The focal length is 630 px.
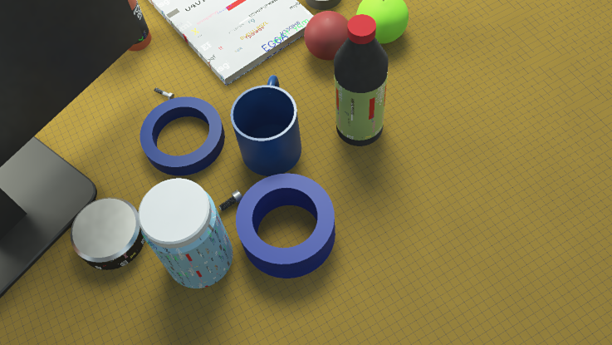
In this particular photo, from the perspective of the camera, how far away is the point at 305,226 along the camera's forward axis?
0.777 metres

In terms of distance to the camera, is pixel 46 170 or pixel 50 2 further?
pixel 46 170

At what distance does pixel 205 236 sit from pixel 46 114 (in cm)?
28.2

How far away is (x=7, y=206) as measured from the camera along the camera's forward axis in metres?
0.762

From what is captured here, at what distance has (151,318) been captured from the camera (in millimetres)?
734

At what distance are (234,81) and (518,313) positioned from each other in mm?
474

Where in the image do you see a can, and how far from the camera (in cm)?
(107,234), 75.0 cm

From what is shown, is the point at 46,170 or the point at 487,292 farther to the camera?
the point at 46,170

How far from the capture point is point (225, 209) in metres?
0.786

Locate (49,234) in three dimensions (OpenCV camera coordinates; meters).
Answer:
(-0.318, 0.077, 0.782)

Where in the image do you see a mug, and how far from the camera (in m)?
[267,121], 0.840 m

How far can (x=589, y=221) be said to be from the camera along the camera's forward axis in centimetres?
75.8

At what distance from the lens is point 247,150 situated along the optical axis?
2.525 feet

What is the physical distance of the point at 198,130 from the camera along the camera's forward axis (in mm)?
854

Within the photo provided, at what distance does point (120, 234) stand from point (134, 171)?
0.109 metres

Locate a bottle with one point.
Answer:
(360, 83)

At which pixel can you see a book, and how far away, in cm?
(227, 11), 93.2 cm

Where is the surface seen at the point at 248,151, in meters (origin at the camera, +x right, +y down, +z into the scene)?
(-0.070, -0.025, 0.771)

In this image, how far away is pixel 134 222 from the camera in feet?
2.477

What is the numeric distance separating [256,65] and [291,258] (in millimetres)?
318
